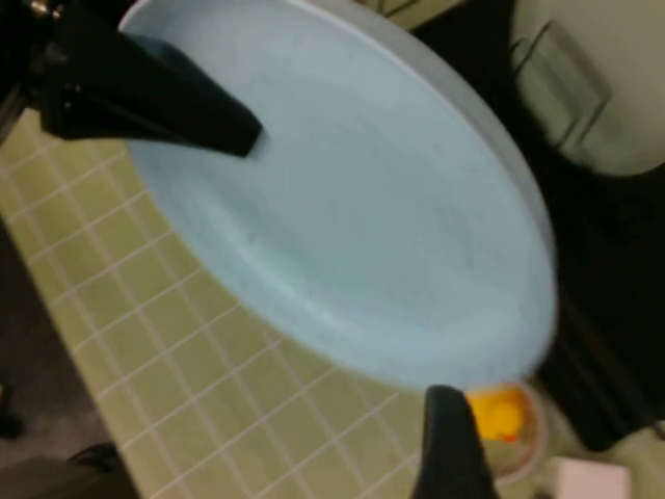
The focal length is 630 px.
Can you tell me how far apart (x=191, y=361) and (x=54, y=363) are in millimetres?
905

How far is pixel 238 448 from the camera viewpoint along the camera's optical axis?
1.711 feet

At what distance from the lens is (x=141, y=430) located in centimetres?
52.6

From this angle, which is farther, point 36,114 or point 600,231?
point 36,114

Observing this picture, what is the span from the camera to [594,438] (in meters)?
0.510

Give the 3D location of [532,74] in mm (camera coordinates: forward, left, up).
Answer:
(570, -181, 170)

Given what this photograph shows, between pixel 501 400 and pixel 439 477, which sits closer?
pixel 439 477

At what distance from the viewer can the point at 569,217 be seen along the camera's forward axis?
0.555 m

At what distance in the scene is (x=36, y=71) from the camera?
0.206 meters

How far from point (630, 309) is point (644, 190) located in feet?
0.358

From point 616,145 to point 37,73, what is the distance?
0.466 m

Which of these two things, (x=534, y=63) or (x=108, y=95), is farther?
(x=534, y=63)

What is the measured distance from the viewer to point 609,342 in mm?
518

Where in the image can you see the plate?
(343, 208)

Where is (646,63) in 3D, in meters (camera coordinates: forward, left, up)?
(0.474, -0.236, 0.149)

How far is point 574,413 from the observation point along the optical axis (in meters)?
0.518

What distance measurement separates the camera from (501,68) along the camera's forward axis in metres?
0.611

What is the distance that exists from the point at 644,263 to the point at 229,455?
38.6 cm
